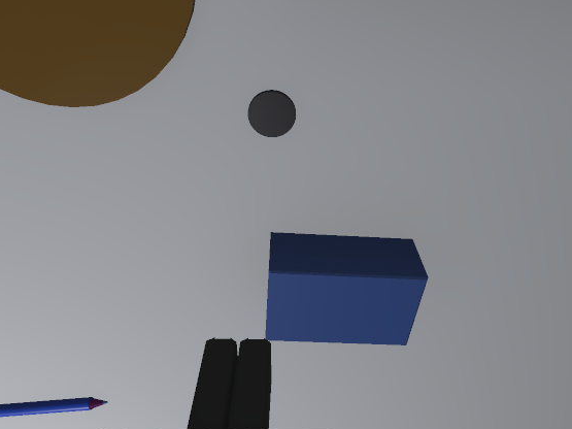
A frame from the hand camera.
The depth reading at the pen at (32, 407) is 26 centimeters.
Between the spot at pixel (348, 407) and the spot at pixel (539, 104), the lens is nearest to the spot at pixel (539, 104).
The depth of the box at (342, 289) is 18 centimeters.
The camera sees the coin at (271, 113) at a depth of 17 centimeters.
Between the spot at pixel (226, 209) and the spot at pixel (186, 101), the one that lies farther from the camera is the spot at pixel (226, 209).
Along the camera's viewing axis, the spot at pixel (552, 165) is 18 centimeters out.
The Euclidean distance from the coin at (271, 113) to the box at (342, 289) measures 8 centimeters.
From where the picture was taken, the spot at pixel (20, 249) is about 20 centimeters away.
